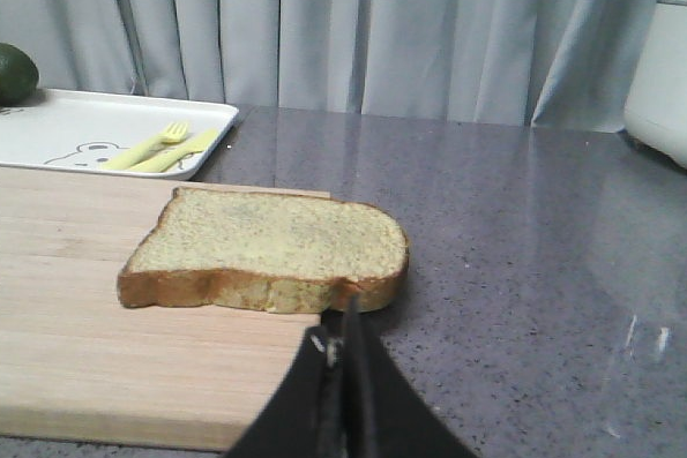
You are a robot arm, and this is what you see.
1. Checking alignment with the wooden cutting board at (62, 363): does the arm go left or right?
left
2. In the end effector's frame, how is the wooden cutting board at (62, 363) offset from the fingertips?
left: 11.1 cm, down: 6.7 cm and forward: 9.5 cm
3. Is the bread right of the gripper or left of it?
left
